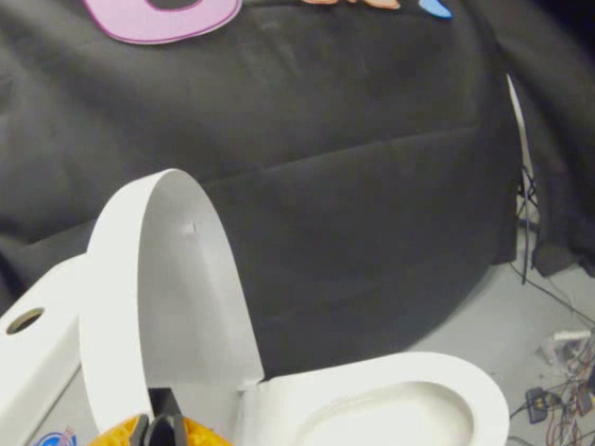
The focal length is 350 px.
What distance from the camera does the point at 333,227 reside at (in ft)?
2.41

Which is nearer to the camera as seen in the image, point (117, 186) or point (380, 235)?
point (117, 186)

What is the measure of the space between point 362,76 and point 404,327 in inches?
28.27

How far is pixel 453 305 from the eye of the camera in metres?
0.98

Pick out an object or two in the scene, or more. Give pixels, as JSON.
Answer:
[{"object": "toilet lid", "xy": [182, 293]}]

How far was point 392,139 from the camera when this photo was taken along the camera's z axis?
0.74 metres

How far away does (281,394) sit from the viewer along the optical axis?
46.9 centimetres

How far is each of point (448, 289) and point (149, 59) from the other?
0.97 meters

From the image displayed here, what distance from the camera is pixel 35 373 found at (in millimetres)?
175

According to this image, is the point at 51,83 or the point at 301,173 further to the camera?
the point at 301,173

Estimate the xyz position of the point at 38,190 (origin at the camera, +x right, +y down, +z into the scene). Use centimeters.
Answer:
(-43.6, -8.7, 48.6)

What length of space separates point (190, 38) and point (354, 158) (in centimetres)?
40.6

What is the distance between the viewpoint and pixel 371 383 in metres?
0.47

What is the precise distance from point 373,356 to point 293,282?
398 mm

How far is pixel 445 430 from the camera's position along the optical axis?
0.41 meters

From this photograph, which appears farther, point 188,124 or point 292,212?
point 292,212

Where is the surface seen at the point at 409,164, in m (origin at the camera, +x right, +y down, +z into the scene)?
(0.267, -0.160, 0.770)

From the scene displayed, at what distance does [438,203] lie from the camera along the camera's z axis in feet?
2.74
